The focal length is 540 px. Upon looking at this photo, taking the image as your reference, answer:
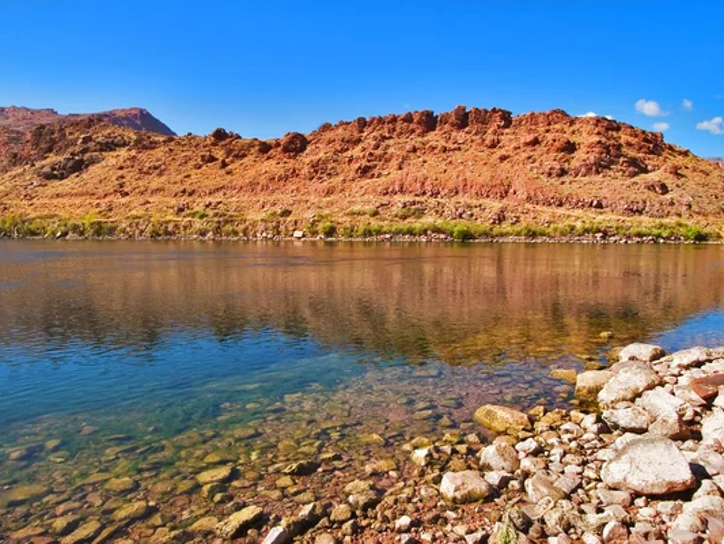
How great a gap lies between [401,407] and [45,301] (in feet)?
67.2

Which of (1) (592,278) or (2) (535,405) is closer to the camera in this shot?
(2) (535,405)

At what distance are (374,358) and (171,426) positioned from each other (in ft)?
21.7

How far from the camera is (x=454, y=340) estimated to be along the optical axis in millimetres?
17976

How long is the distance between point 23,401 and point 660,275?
3816 cm

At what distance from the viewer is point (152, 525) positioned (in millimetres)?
7066

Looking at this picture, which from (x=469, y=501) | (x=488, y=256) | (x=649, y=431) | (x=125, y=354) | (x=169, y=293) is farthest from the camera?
(x=488, y=256)

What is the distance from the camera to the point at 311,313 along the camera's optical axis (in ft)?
74.0

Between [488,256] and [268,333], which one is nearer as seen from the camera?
[268,333]

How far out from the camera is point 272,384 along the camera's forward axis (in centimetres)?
1314

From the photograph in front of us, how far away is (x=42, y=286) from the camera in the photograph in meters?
30.1

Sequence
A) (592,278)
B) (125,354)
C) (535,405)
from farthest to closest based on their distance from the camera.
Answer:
(592,278) → (125,354) → (535,405)

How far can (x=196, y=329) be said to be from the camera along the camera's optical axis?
19375mm

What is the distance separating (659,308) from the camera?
24638 mm

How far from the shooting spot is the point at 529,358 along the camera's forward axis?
620 inches

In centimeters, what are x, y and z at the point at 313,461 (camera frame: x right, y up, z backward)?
(-80, -309, -883)

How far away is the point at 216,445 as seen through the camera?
956 centimetres

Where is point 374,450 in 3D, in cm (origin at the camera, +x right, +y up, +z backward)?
(20, -305, -930)

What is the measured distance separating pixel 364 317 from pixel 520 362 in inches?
308

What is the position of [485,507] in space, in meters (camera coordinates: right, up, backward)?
(1.64, -3.14, -7.28)

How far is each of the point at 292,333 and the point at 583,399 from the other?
9.98 metres

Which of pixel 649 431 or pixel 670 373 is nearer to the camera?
pixel 649 431

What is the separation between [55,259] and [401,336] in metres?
43.0
